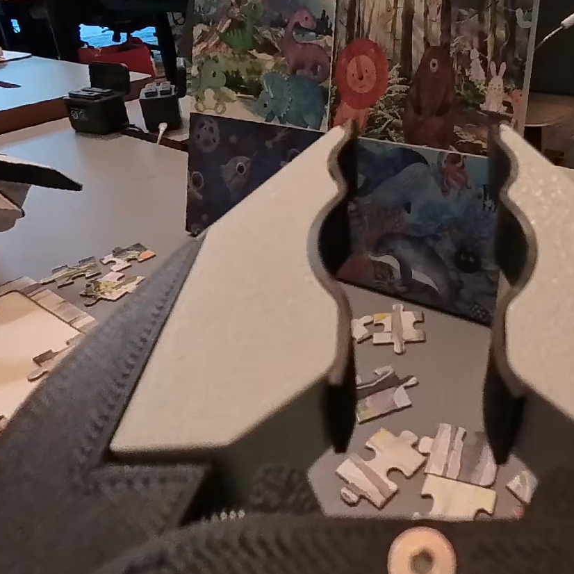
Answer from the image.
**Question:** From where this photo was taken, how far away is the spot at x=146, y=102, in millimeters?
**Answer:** 812mm

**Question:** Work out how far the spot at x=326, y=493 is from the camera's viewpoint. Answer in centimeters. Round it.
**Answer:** 29cm

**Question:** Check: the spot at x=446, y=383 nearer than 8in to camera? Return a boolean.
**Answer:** false

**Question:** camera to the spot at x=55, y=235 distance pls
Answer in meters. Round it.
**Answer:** 0.59m

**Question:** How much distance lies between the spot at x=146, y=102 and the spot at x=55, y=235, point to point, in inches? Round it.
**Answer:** 12in

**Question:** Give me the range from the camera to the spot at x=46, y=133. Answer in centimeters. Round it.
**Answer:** 88cm

